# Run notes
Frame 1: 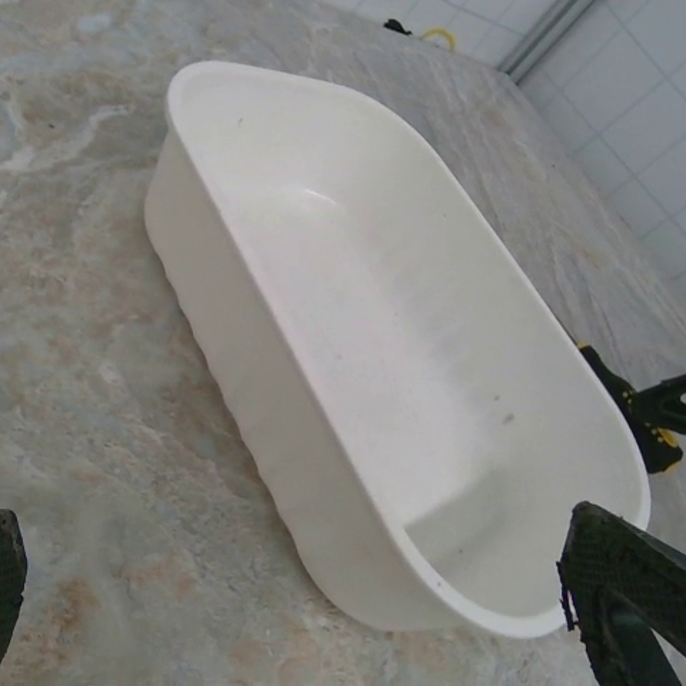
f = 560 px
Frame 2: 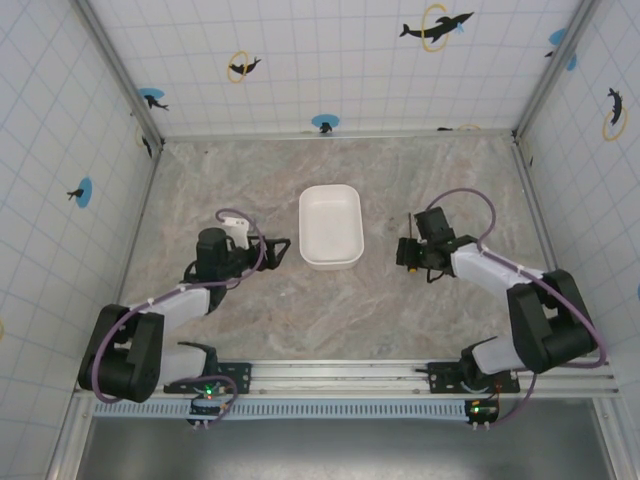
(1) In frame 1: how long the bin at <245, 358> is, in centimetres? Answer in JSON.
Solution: {"answer_cm": 23.2}
